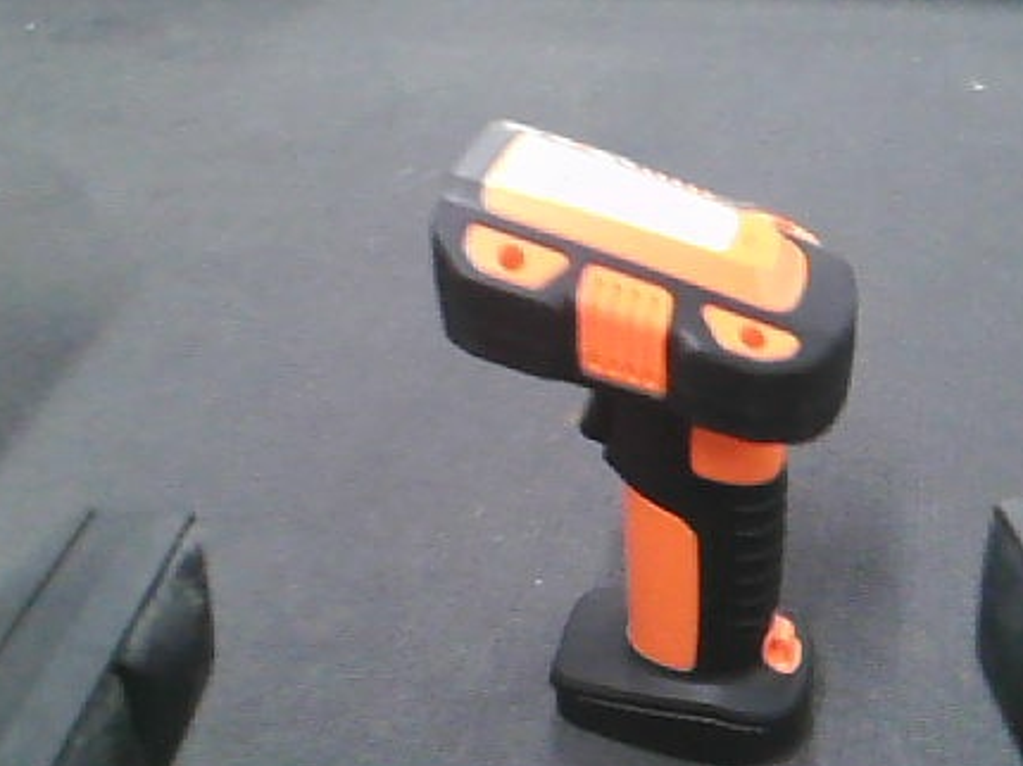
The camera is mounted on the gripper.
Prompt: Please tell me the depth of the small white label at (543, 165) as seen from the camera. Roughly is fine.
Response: ~29 cm

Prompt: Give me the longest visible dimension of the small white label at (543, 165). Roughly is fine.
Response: ~6 cm

